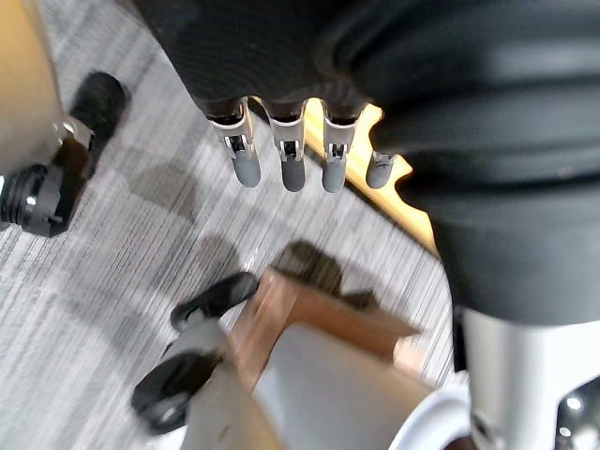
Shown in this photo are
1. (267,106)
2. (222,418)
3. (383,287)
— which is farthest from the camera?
(383,287)

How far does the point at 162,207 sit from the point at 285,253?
10.82 inches

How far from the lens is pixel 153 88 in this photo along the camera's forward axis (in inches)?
20.06

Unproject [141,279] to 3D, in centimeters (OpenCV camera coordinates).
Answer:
(-32.5, 8.9, 54.7)

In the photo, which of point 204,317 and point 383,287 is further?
point 383,287

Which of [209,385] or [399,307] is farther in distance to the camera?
[399,307]

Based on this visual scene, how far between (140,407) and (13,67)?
0.952 ft

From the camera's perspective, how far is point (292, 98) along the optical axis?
0.09 metres

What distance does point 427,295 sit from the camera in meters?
0.97

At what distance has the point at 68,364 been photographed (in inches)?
20.39

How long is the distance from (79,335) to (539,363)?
0.68 meters

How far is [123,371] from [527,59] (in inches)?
28.15

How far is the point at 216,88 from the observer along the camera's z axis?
0.08 metres

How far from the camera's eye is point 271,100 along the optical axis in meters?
0.09

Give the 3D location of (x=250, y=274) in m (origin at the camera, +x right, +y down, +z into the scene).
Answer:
(-0.124, 0.086, 0.603)

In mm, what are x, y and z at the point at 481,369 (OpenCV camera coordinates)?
(38, 30, 62)

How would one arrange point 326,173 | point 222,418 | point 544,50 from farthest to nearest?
point 222,418 > point 326,173 > point 544,50

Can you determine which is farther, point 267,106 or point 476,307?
point 267,106

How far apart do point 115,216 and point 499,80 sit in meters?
0.61

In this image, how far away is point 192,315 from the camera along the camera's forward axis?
0.54m

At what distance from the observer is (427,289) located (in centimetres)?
97.2

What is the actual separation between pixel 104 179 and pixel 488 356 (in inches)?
23.98

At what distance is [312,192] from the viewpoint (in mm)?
673
